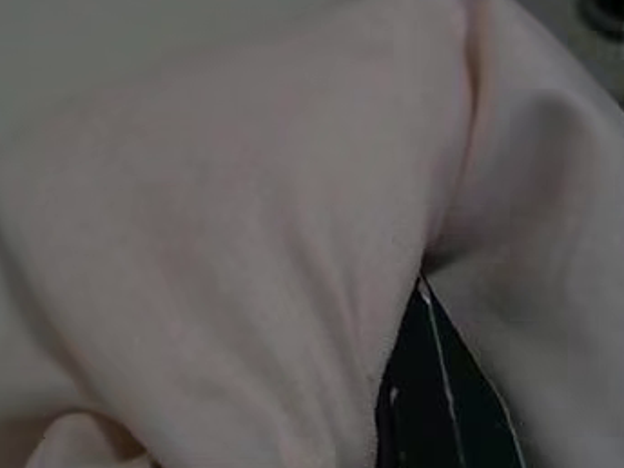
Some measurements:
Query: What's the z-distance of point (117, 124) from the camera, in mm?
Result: 96 mm
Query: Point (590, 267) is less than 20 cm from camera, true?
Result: yep
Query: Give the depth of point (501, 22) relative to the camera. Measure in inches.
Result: 4.1 in
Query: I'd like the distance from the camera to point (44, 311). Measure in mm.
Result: 84 mm
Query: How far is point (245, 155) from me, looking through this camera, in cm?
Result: 8.7 cm
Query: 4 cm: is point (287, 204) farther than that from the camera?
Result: yep
